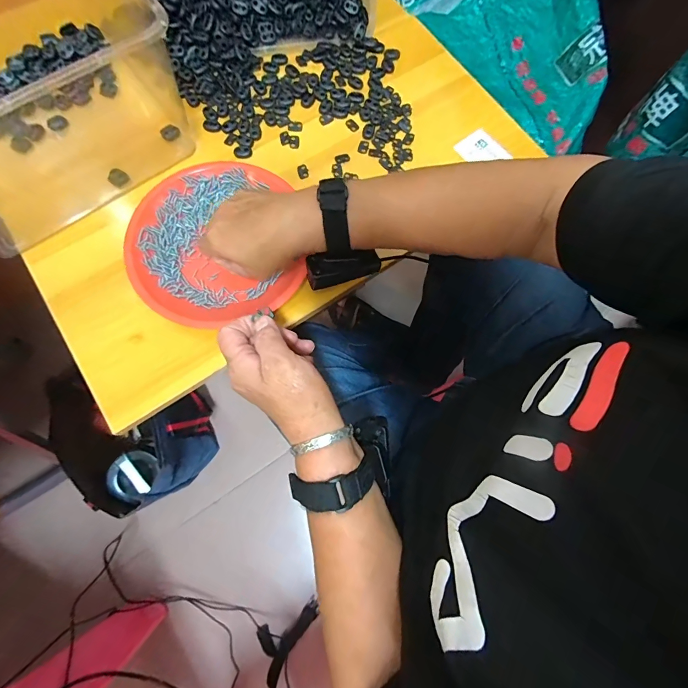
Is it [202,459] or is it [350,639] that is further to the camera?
[202,459]

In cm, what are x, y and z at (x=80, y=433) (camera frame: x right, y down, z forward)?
(-44.7, 15.2, 60.8)

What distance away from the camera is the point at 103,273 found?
39.8cm

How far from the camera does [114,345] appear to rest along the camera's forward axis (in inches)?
14.63

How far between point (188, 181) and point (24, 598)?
3.416 ft

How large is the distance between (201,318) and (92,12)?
1.525 feet

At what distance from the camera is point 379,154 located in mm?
445

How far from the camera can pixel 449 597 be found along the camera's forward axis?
203 mm

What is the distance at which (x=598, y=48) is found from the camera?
2.341 feet

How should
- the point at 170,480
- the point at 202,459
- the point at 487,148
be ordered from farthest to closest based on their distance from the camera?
1. the point at 202,459
2. the point at 170,480
3. the point at 487,148

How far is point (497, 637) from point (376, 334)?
0.688 m

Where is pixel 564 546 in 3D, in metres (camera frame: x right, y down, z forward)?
(0.109, 0.100, 0.177)

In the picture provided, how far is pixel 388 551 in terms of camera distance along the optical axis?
0.276m

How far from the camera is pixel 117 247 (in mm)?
407

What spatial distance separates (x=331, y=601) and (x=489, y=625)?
4.95 inches

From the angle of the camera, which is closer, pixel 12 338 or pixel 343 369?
pixel 343 369

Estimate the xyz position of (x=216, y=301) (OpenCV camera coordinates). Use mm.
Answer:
(-138, -46, 387)

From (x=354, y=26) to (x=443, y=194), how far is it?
0.356 m

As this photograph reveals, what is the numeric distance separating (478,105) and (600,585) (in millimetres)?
523

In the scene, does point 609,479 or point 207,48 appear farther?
point 207,48

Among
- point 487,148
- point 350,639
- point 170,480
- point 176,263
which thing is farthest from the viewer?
point 170,480

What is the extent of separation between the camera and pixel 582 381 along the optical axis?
0.735 feet

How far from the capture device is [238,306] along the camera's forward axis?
386mm
